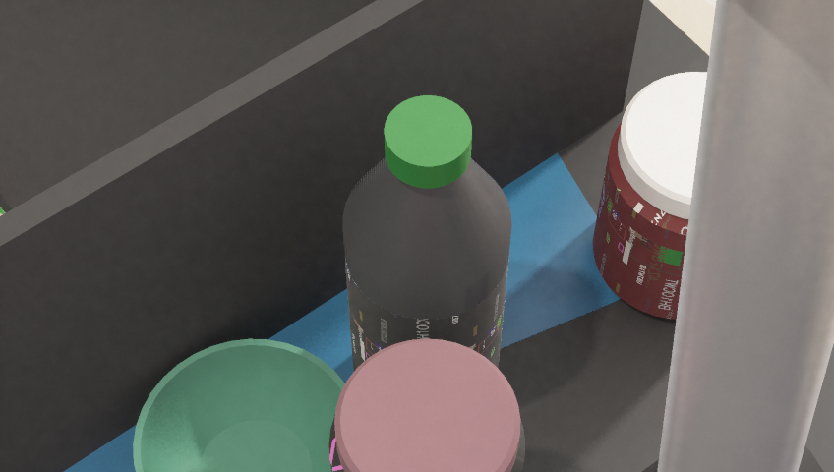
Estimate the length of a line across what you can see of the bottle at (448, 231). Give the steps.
Actual size ≈ 6.1 cm
Opposite edges: (343, 233), (510, 231)
Size in the image = √((510 − 343)² + (233 − 231)²) = 167 px
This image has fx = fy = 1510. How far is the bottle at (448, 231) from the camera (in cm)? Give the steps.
Distance = focal length × actual size / size in the image = 1510 × 6.1 / 167 = 55.2 cm
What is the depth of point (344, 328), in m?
0.685
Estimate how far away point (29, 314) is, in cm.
54.8
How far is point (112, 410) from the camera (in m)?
0.638
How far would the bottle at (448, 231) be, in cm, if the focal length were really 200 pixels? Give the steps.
Distance = focal length × actual size / size in the image = 200 × 6.1 / 167 = 7.3 cm
